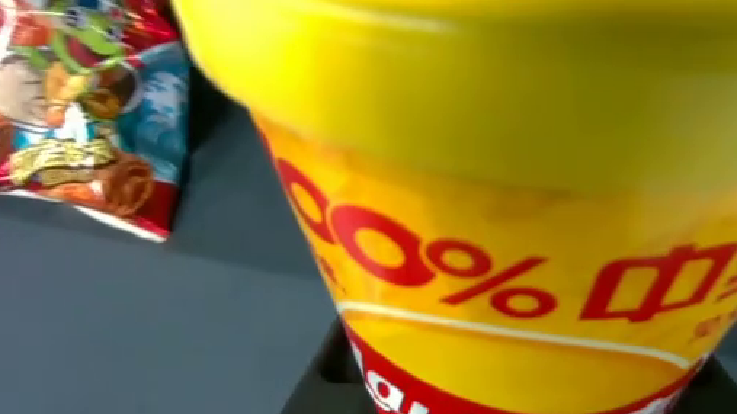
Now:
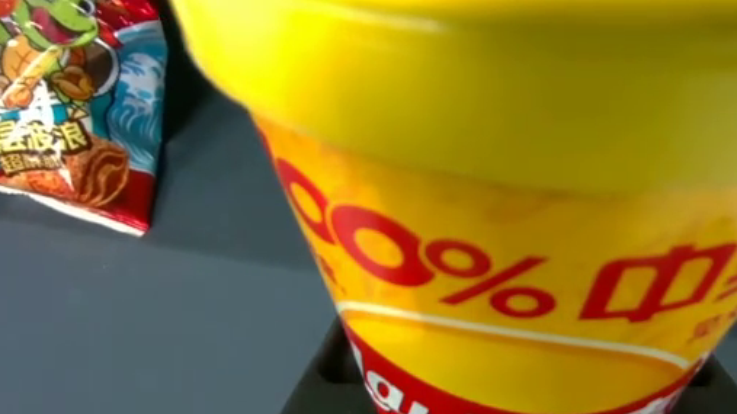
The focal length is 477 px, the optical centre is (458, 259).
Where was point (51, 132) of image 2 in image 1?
[82, 149]
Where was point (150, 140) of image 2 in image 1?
[175, 152]
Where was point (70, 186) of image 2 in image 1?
[100, 197]
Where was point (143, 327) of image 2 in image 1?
[157, 329]
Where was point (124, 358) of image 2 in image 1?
[138, 357]
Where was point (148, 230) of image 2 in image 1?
[169, 236]
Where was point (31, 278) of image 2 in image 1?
[66, 281]
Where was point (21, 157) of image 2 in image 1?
[58, 172]
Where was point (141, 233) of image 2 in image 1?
[162, 239]
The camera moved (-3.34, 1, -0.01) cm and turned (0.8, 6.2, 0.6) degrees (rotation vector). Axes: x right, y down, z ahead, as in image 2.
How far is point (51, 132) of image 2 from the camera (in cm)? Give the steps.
Same point in image 1: (82, 149)
Lens distortion: small
Without the rotation = (82, 149) rotated by (-0.8, -6.2, -0.6) degrees = (-10, 150)
Parallax in x = -10 - 51 = -61 px
Pixels from centre = -10 - 458 = -468 px
Depth = (focal length × move right - pixels from centre × move ahead) / parallax = (477 × (-3.34) - (-468) × (-0.01)) / (-61) = (-1593.18 - 4.68) / (-61) = -1597.86 / (-61) = 26.2 cm
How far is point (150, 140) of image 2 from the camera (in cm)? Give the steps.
Same point in image 1: (175, 152)
Lens distortion: small
Without the rotation = (175, 152) rotated by (-0.8, -6.2, -0.6) degrees = (100, 155)
Parallax in x = 100 - 150 = -50 px
Pixels from centre = 100 - 458 = -358 px
Depth = (focal length × move right - pixels from centre × move ahead) / parallax = (477 × (-3.34) - (-358) × (-0.01)) / (-50) = (-1593.18 - 3.58) / (-50) = -1596.76 / (-50) = 31.9 cm
